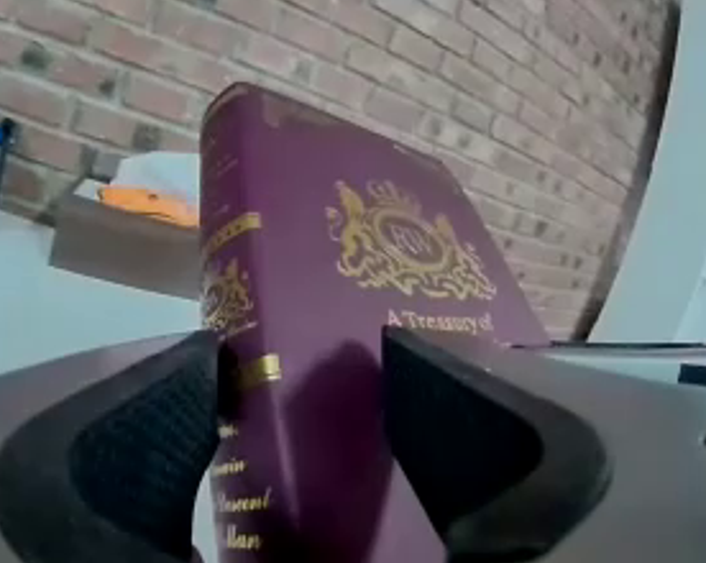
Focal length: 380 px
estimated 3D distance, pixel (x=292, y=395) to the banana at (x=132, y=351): not in frame
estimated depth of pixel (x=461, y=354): 3.8 inches
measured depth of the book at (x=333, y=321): 4.8 inches
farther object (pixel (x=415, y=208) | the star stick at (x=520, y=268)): not in view
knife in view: NO
